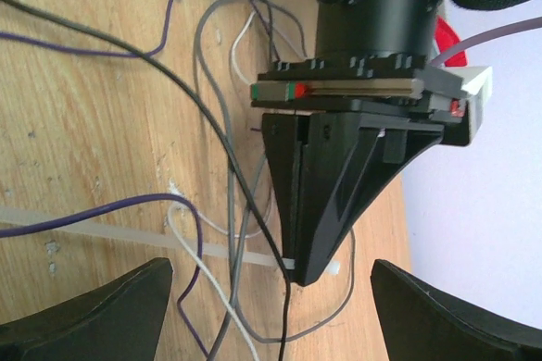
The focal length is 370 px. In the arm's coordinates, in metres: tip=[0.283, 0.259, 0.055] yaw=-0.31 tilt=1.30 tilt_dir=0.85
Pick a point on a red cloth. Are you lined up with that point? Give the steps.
Red cloth: pixel (447, 37)
Spot straight below the gripper: (181, 273)
Gap right in the image: about 0.296 m
Gap up in the image: about 0.288 m
Image right, in the arm's axes = (cos(yaw), sin(yaw)) = (cos(-0.31), sin(-0.31)) = (0.952, -0.305)
Image up, in the arm's axes = (-sin(yaw), cos(yaw)) = (0.305, 0.952)
Move = gap right * image right + gap up * image up = 0.296 * (0.952, -0.305) + 0.288 * (0.305, 0.952) = (0.370, 0.184) m
New position = tip + move = (0.283, 0.259) + (0.370, 0.184) = (0.653, 0.443) m
Length of the move = sqrt(0.370^2 + 0.184^2) = 0.413 m
Lined up (within 0.02 m)? 0.413 >= 0.02, so no
